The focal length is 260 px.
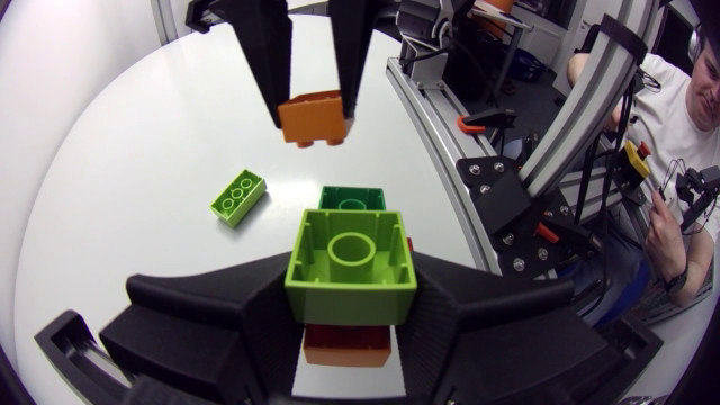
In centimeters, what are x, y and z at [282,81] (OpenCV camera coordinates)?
(-3.3, -5.2, 12.1)

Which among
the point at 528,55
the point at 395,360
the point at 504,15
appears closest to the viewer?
the point at 395,360

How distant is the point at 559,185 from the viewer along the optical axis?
27.0 cm

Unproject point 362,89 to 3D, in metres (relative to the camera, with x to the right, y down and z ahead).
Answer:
(0.027, -0.165, 0.431)

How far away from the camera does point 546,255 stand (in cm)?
20.0

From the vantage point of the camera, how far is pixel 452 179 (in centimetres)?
28.6

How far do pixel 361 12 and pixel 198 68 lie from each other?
577mm

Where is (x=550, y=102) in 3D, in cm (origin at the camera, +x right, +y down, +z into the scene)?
(204.2, -80.5, 187.6)

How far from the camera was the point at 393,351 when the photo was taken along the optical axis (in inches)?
7.60

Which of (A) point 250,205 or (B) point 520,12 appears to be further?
(B) point 520,12

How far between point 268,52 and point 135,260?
293 millimetres

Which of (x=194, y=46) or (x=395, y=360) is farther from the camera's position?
(x=194, y=46)

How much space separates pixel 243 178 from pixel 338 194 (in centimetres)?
19.0

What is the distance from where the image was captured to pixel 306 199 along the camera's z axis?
0.946 feet

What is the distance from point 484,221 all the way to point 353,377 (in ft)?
0.64

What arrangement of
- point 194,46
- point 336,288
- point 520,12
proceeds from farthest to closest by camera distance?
1. point 520,12
2. point 194,46
3. point 336,288

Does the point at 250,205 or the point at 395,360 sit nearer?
the point at 395,360

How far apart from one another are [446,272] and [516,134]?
186.9 centimetres

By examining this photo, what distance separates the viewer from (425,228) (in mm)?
272

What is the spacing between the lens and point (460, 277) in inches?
2.23

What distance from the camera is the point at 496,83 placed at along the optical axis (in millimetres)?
1538

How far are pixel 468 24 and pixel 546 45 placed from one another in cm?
183.6

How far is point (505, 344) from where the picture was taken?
0.03 m
